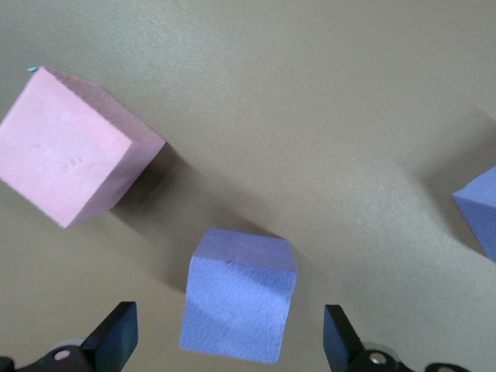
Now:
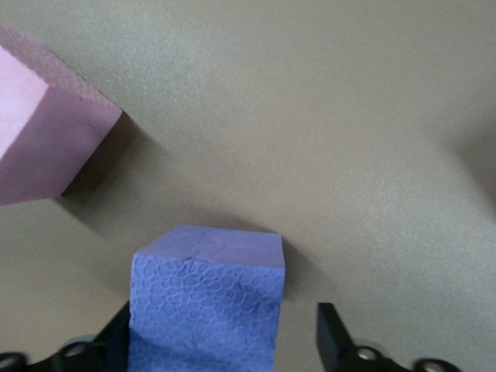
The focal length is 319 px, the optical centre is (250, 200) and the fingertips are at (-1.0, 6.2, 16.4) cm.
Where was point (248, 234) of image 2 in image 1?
[264, 239]
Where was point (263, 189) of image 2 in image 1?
[275, 204]
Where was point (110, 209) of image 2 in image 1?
[154, 217]
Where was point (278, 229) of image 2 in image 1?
[286, 235]
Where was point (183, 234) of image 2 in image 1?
[217, 238]
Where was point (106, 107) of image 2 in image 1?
[157, 142]
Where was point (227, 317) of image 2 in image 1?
[254, 303]
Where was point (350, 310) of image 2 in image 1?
[338, 296]
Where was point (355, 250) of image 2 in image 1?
[344, 252]
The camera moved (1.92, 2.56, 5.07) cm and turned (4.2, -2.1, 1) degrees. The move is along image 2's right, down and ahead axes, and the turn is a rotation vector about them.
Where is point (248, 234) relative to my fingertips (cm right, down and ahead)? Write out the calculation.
In image 1: (264, 239)
Lens distortion: small
Corrected for the turn = (264, 239) rotated by (-4.2, 2.1, -1) degrees = (277, 263)
Shift in x = 277 − 248 = 29 px
Pixels from centre = 277 − 250 = 27 px
Depth = (focal length × move right − pixels from centre × move ahead) / shift = (319 × 1.92 − 27 × 5.07) / 29 = (612.48 − 136.89) / 29 = 475.59 / 29 = 16.4 cm
Right of the camera = (x − centre x) × depth / focal length = (248 − 250) × 16.4 / 319 = -0.1 cm
Down from the camera = (y − centre y) × depth / focal length = (234 − 200) × 16.4 / 319 = 1.7 cm
From the fingertips = (right, down, depth) − fingertips = (-0.1, 1.7, 16.4) − (-1.0, 6.2, 16.4) = (0.9, -4.5, 0.0) cm
Between the fingers? no
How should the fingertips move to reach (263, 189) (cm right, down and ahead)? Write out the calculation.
In image 1: (275, 204)
Lens distortion: small
Corrected for the turn = (275, 204) rotated by (-4.2, 2.1, -1) degrees = (287, 227)
Shift in y = 227 − 189 = 38 px
Pixels from centre = 227 − 200 = 27 px
Depth = (focal length × move down − pixels from centre × move ahead) / shift = (319 × 2.56 − 27 × 5.07) / 38 = (816.64 − 136.89) / 38 = 679.75 / 38 = 17.9 cm
Right of the camera = (x − centre x) × depth / focal length = (263 − 250) × 17.9 / 319 = 0.7 cm
Down from the camera = (y − centre y) × depth / focal length = (189 − 200) × 17.9 / 319 = -0.6 cm
From the fingertips = (right, down, depth) − fingertips = (0.7, -0.6, 17.9) − (-1.0, 6.2, 16.4) = (1.7, -6.8, 1.5) cm
Between the fingers? no
